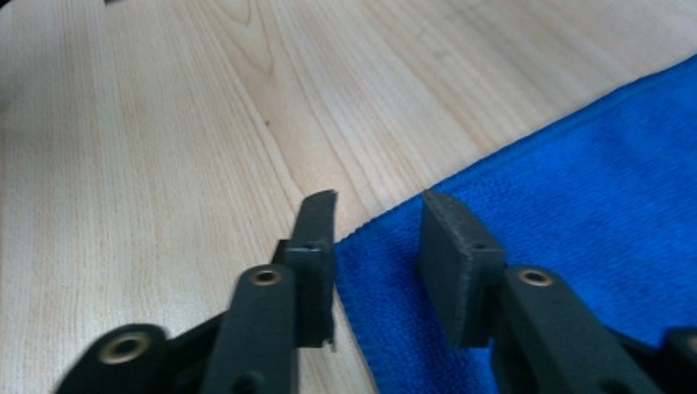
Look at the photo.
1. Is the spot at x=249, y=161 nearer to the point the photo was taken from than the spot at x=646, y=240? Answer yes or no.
no
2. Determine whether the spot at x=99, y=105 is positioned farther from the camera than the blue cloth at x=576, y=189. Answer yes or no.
yes
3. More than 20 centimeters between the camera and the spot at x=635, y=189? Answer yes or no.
no
